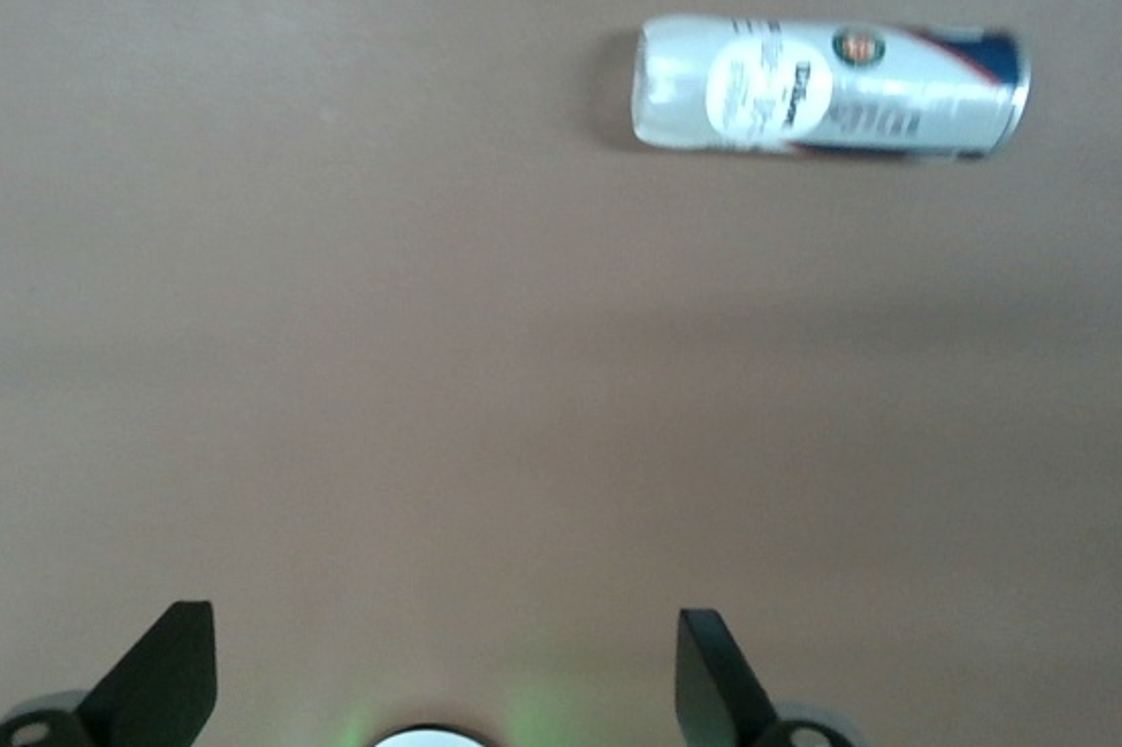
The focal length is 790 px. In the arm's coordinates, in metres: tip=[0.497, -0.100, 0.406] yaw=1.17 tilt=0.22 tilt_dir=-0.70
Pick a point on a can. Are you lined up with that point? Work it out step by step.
Can: pixel (722, 84)
Spot straight below the gripper: (519, 273)
Error right in the image ≈ 0.118 m
Error up in the image ≈ 0.123 m
Image right, in the arm's axes = (cos(yaw), sin(yaw)) = (cos(1.17), sin(1.17)) = (0.390, 0.921)
Image up, in the arm's axes = (-sin(yaw), cos(yaw)) = (-0.921, 0.390)
Move = error right × image right + error up × image up = 0.118 × (0.390, 0.921) + 0.123 × (-0.921, 0.390) = (-0.067, 0.157) m
Goal = tip + move = (0.497, -0.100) + (-0.067, 0.157) = (0.430, 0.057) m
Distance to move = √((-0.067)² + 0.157²) = 0.171 m
Lined up (within 0.02 m)? 0.171 ≥ 0.02, so no
